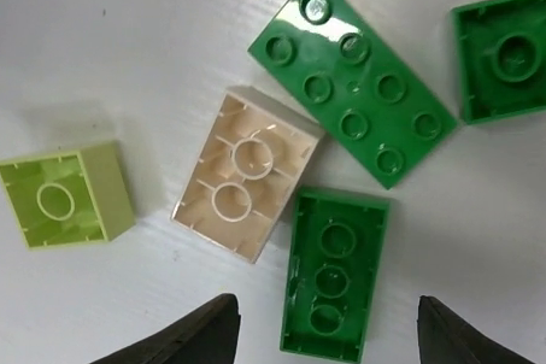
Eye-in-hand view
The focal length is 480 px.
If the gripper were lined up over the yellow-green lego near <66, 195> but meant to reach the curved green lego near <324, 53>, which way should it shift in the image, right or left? right
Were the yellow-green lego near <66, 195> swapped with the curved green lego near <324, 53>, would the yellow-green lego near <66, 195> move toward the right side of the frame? yes
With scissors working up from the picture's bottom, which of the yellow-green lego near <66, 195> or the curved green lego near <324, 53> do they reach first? the yellow-green lego
